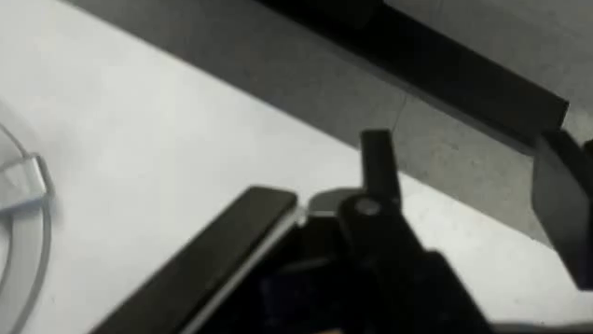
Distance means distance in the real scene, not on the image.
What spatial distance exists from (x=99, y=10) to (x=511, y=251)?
2.665ft

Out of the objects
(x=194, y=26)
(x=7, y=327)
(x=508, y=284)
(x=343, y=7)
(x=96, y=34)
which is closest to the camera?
(x=508, y=284)

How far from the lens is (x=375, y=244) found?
0.373 ft

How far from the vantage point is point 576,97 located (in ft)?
2.985

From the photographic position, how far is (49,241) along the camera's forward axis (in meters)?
0.305

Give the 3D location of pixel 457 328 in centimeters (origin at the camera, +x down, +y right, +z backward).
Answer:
(2.1, 2.1, -8.8)

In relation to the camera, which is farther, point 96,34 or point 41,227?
point 96,34

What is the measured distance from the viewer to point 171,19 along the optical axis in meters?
0.852

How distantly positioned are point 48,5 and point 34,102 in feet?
0.160

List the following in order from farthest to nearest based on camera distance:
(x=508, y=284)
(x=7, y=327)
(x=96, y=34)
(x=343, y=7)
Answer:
(x=343, y=7), (x=96, y=34), (x=7, y=327), (x=508, y=284)

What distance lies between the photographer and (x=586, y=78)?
0.918 m

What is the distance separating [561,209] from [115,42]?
0.252m

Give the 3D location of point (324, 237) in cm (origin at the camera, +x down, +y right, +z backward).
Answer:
(1.2, 0.5, -11.9)

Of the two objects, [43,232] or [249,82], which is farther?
[249,82]

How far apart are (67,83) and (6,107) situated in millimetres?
27

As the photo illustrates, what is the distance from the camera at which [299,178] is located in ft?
1.075

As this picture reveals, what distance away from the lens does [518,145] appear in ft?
2.840

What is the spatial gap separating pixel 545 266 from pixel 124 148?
24.1cm

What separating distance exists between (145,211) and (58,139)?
0.165 ft

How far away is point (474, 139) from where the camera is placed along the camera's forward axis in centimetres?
15.6

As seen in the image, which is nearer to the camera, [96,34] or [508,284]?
[508,284]

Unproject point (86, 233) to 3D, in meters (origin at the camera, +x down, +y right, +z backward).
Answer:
(0.028, -0.090, -0.308)

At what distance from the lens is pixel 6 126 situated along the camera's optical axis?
31.2cm
